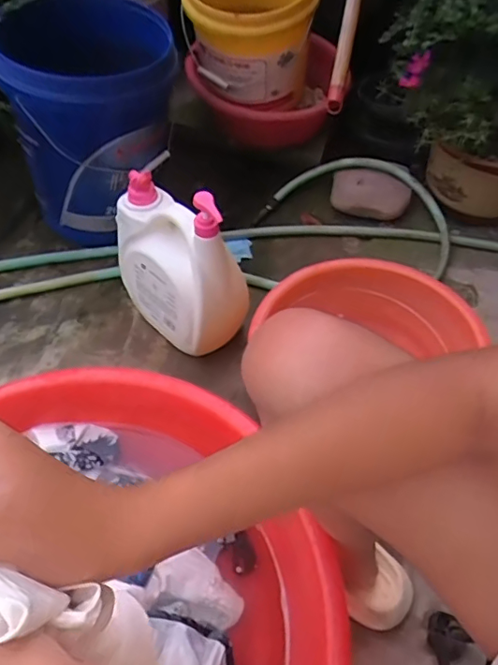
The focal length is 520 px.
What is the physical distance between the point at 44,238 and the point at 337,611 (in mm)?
945

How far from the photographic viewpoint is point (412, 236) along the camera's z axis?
108.2 cm

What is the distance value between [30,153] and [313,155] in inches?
23.46

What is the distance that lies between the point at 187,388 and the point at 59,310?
0.46m

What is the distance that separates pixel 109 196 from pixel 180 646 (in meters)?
0.75

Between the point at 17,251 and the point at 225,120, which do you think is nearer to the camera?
the point at 17,251

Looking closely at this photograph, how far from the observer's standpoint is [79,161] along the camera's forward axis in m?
0.93

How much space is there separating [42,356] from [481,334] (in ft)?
2.52

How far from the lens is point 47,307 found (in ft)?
3.33

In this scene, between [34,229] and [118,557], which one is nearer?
[118,557]

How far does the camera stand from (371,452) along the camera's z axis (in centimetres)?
29.6

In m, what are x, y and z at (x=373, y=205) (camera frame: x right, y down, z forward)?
(0.264, -0.268, 1.106)

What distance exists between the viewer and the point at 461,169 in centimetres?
97.3

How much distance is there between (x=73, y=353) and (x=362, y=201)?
66.2 centimetres

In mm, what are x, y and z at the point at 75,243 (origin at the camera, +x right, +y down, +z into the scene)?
(-365, -188, 1102)

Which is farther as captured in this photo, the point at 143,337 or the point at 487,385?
the point at 143,337

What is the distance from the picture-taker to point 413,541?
38.7 cm

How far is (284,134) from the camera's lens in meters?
1.20

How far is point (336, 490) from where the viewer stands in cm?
29.1

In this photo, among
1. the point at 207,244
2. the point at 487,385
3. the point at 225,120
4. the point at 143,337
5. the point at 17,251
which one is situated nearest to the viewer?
the point at 487,385

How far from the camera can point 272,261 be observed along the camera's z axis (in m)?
1.11

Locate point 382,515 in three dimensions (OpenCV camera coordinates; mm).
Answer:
(95, 131, 375)

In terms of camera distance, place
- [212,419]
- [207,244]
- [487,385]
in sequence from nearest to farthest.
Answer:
[487,385], [212,419], [207,244]
